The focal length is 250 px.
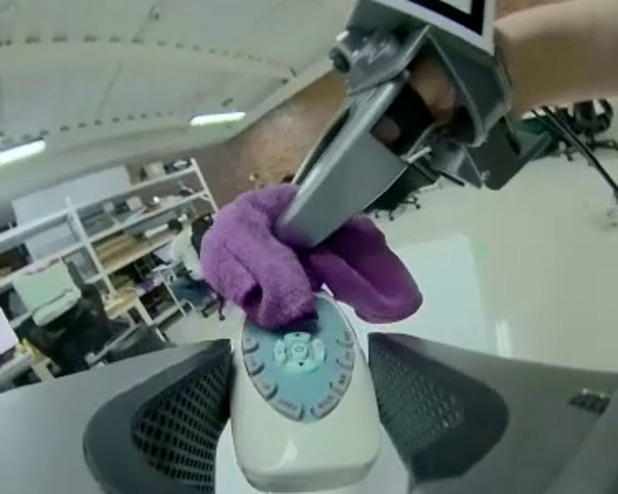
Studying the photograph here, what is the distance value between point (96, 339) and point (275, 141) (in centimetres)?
449.2

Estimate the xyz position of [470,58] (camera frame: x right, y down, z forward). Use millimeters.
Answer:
(60, -66, 67)

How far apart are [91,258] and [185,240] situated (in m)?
1.187

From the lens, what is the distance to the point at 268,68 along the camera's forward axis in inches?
132.20

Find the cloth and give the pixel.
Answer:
[291, 247]

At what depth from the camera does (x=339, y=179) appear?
102 millimetres

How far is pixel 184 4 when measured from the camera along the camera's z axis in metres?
1.434

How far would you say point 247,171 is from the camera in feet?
17.258

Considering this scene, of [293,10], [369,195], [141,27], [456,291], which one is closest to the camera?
[369,195]

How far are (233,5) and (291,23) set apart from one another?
101.7 cm

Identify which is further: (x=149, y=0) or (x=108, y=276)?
(x=108, y=276)

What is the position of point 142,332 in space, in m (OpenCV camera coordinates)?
(-0.263, 0.145, 0.354)

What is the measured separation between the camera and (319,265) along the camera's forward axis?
5.06 inches

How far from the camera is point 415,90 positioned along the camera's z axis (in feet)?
0.265

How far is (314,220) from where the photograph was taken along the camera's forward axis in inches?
4.50

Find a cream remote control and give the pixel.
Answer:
(298,394)

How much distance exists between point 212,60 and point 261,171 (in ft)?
9.062

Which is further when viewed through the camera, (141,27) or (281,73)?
(281,73)

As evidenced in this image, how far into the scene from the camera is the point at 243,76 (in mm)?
3378
